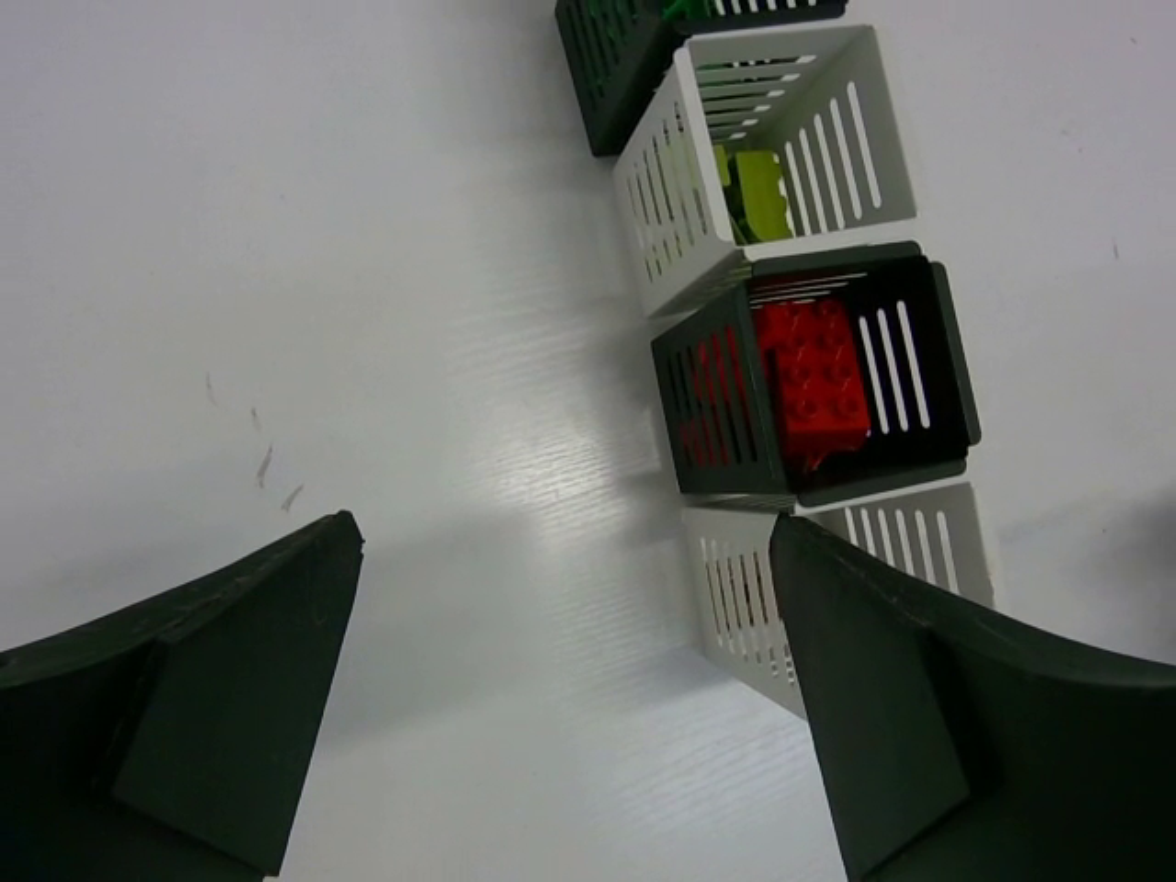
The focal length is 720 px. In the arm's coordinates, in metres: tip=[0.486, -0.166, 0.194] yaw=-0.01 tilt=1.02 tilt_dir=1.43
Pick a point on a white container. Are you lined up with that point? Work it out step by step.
White container: pixel (798, 92)
Going straight down, the gripper lands at: (489, 538)
Gap right in the picture ≈ 0.122 m
Gap up in the picture ≈ 0.187 m
Picture right, in the arm's axes = (cos(yaw), sin(yaw)) = (cos(-0.01), sin(-0.01)) = (1.000, -0.010)
Picture up, in the arm's axes = (-sin(yaw), cos(yaw)) = (0.010, 1.000)
Move = gap right * picture right + gap up * picture up = 0.122 * (1.000, -0.010) + 0.187 * (0.010, 1.000) = (0.124, 0.186) m
Goal = tip + move = (0.486, -0.166) + (0.124, 0.186) = (0.610, 0.020) m
Distance to move = sqrt(0.124^2 + 0.186^2) = 0.224 m
Lined up (within 0.02 m)? 0.224 >= 0.02, so no
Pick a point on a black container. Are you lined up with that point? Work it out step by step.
Black container: pixel (618, 41)
Going straight down, the gripper lands at: (489, 538)
Gap right in the picture ≈ 0.040 m
Gap up in the picture ≈ 0.192 m
Picture right, in the arm's axes = (cos(yaw), sin(yaw)) = (cos(-0.01), sin(-0.01)) = (1.000, -0.010)
Picture up, in the arm's axes = (-sin(yaw), cos(yaw)) = (0.010, 1.000)
Move = gap right * picture right + gap up * picture up = 0.040 * (1.000, -0.010) + 0.192 * (0.010, 1.000) = (0.042, 0.192) m
Goal = tip + move = (0.486, -0.166) + (0.042, 0.192) = (0.528, 0.026) m
Distance to move = sqrt(0.042^2 + 0.192^2) = 0.197 m
Lined up (within 0.02 m)? 0.197 >= 0.02, so no
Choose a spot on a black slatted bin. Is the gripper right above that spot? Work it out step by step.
Black slatted bin: pixel (721, 403)
Going straight down, the gripper lands at: (489, 538)
Gap right in the picture ≈ 0.081 m
Gap up in the picture ≈ 0.051 m
Picture right, in the arm's axes = (cos(yaw), sin(yaw)) = (cos(-0.01), sin(-0.01)) = (1.000, -0.010)
Picture up, in the arm's axes = (-sin(yaw), cos(yaw)) = (0.010, 1.000)
Move = gap right * picture right + gap up * picture up = 0.081 * (1.000, -0.010) + 0.051 * (0.010, 1.000) = (0.082, 0.050) m
Goal = tip + move = (0.486, -0.166) + (0.082, 0.050) = (0.568, -0.116) m
Distance to move = sqrt(0.082^2 + 0.050^2) = 0.096 m
Lined up (within 0.02 m)? 0.096 >= 0.02, so no
